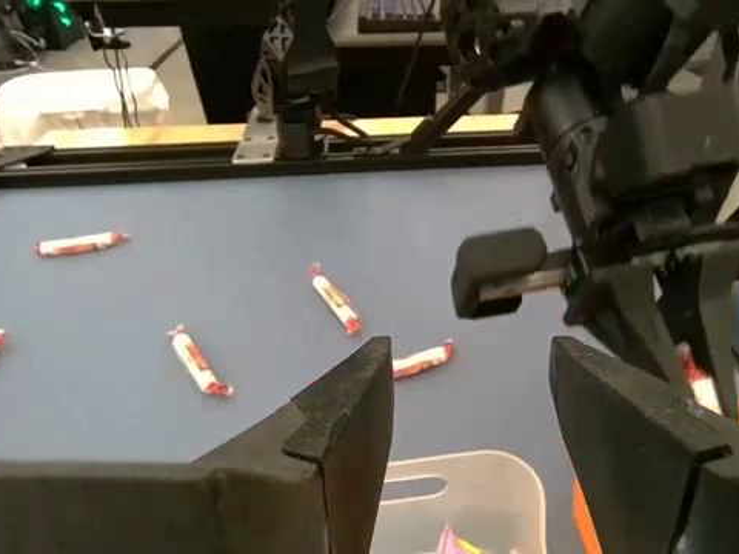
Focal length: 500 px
| the pink-and-white candy stick @ (188,353) lateral position vs fingertips (centimeters; count right as positive) | -19.3 |
| end effector approach offset of the pink-and-white candy stick @ (188,353) (centimeters) | 24.1 |
